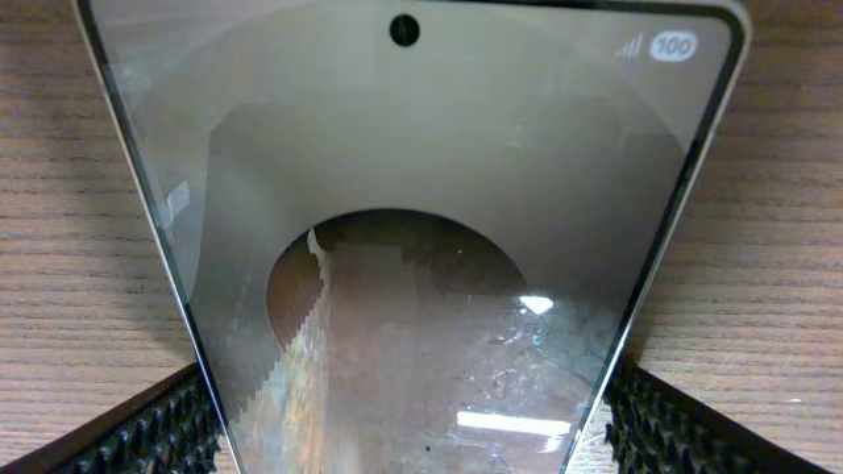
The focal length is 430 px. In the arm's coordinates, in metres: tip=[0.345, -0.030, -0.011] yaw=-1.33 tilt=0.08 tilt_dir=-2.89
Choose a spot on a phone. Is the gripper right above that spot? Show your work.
Phone: at (414, 162)
Where the gripper would land: (421, 388)
Gap right in the image: about -0.002 m
Gap up in the image: about 0.056 m
Image right, in the arm's axes = (cos(yaw), sin(yaw)) = (cos(-1.33), sin(-1.33)) = (0.238, -0.971)
Image up, in the arm's axes = (-sin(yaw), cos(yaw)) = (0.971, 0.238)
Move = gap right * image right + gap up * image up = -0.002 * (0.238, -0.971) + 0.056 * (0.971, 0.238) = (0.054, 0.015) m
New position = tip + move = (0.345, -0.030) + (0.054, 0.015) = (0.399, -0.015) m
Distance to move = sqrt(0.054^2 + 0.015^2) = 0.056 m
Lined up (within 0.02 m)? 0.056 >= 0.02, so no
